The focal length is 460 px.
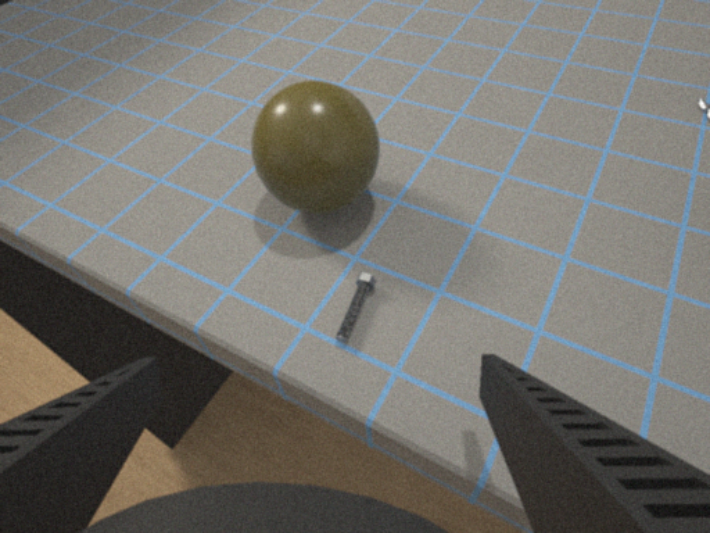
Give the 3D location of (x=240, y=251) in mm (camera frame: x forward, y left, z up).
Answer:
(230, 57, 7)

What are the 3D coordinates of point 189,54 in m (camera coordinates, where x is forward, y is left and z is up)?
(0.364, 0.131, 0.167)

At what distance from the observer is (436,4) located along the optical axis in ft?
1.280

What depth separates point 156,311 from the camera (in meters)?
0.214

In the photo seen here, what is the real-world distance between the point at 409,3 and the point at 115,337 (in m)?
0.649

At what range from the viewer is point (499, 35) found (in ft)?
1.147

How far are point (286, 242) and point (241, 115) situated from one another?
12.1 centimetres

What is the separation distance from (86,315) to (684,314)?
2.364 feet

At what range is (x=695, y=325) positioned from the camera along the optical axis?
188 mm

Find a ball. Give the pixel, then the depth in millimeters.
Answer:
(315, 146), 196 millimeters

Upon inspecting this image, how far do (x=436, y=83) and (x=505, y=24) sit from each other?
0.102 m

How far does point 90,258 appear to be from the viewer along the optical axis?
23.4 cm

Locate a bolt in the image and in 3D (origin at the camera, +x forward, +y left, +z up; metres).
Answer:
(355, 304), at (0.198, 0.000, -0.016)

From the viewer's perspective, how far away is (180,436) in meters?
1.004

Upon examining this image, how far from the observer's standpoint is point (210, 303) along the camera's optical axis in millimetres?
211

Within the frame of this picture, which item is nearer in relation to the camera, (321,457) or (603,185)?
(603,185)

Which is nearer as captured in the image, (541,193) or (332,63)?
(541,193)

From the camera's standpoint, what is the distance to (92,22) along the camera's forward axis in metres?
0.415

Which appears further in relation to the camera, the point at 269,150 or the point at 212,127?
the point at 212,127
